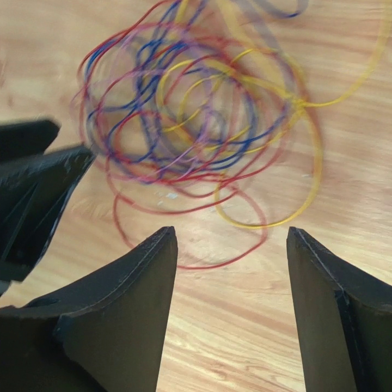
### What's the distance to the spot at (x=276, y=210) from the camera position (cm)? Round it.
It's 28 cm away.

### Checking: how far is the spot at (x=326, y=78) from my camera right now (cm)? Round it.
It's 25 cm away.

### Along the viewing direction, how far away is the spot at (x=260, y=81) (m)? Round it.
It's 0.27 m away.

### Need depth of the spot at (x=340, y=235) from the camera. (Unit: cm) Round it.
Somewhere near 27 cm.

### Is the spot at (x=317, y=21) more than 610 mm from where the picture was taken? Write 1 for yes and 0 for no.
0

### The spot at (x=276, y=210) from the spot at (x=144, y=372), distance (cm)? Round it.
Straight line: 20 cm.

